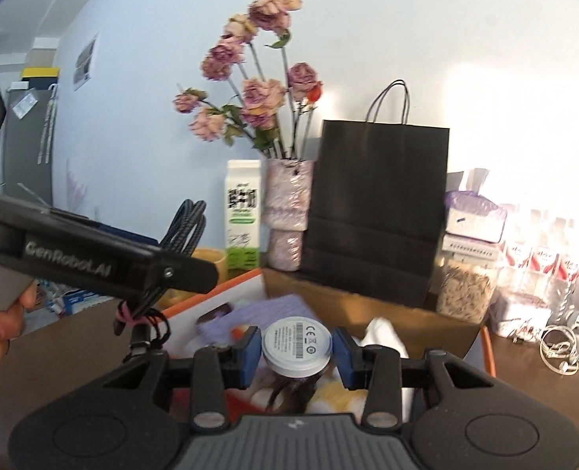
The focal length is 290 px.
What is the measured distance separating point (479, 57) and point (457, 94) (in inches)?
4.37

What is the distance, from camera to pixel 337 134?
0.539 meters

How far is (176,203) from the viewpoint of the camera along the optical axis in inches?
38.37

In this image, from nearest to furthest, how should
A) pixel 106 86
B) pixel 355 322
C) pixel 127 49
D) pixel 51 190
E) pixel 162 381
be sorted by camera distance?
pixel 162 381
pixel 355 322
pixel 127 49
pixel 106 86
pixel 51 190

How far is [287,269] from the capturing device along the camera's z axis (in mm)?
639

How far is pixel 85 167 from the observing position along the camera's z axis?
142.6cm

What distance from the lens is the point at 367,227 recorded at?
0.526m

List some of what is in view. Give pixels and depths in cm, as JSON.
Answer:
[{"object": "round white disc", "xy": [297, 345], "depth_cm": 13.2}, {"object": "white cloth", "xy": [383, 333], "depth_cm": 21.5}]

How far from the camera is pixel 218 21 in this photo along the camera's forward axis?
76.5 cm

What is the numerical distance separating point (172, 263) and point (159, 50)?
120.6 cm

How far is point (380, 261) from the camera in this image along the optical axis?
51.6cm

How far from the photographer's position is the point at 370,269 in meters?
0.529

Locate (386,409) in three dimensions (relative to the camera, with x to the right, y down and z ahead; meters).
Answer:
(0.022, 0.039, 0.056)

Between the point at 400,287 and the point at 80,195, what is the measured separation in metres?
1.878

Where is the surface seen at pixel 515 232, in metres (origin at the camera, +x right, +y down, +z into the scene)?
(0.432, -0.017, 0.444)

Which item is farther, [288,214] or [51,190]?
[51,190]

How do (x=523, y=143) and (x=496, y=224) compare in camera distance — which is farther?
(x=523, y=143)

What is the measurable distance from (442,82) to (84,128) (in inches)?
73.43
